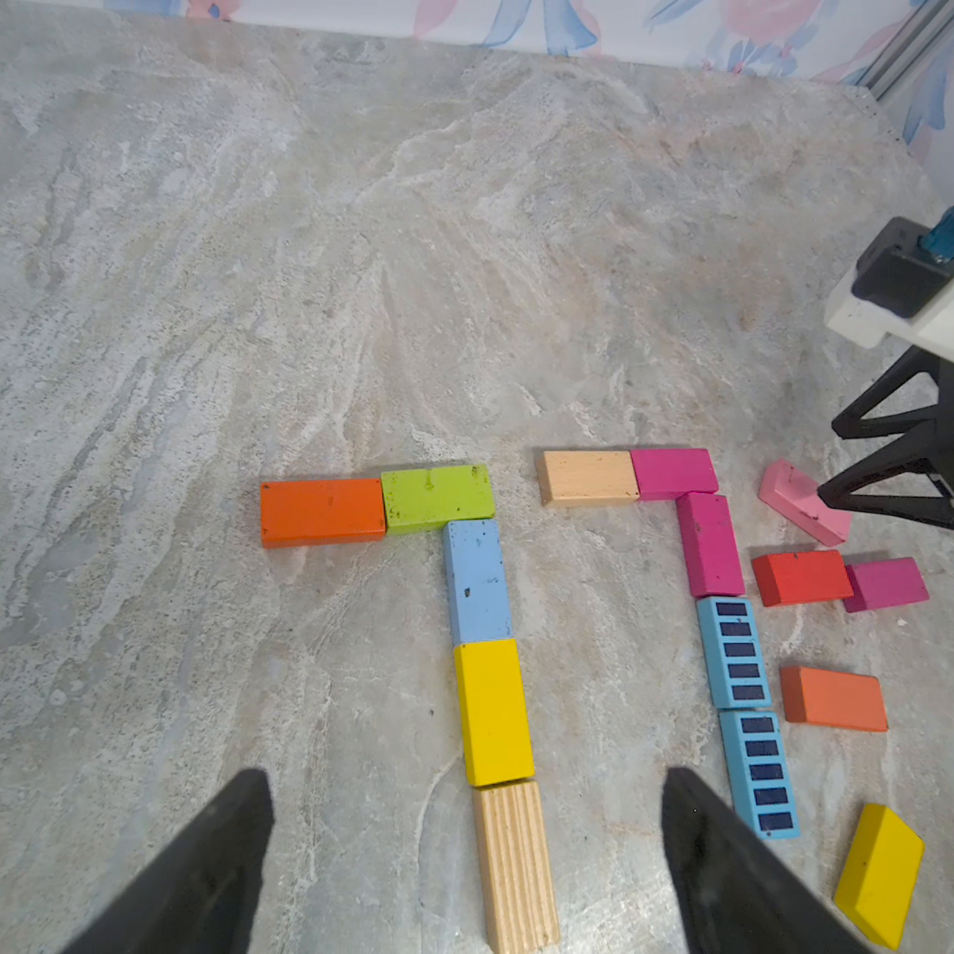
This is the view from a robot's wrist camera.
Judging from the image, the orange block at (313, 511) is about 6.0 cm long.
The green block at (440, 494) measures 3.1 cm across.
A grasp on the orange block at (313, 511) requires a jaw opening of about 3.1 cm.
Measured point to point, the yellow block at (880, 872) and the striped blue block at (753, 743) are 8.9 cm apart.
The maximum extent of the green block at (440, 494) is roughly 5.9 cm.
